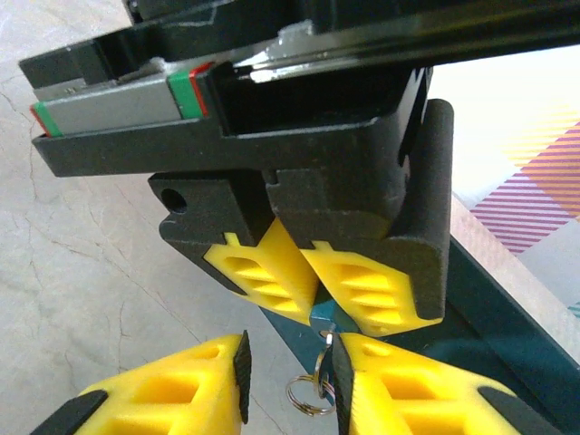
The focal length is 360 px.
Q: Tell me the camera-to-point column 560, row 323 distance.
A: 405 millimeters
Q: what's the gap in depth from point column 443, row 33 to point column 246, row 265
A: 50 millimeters
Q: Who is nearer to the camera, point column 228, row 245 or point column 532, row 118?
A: point column 228, row 245
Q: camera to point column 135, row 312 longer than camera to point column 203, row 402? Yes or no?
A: yes
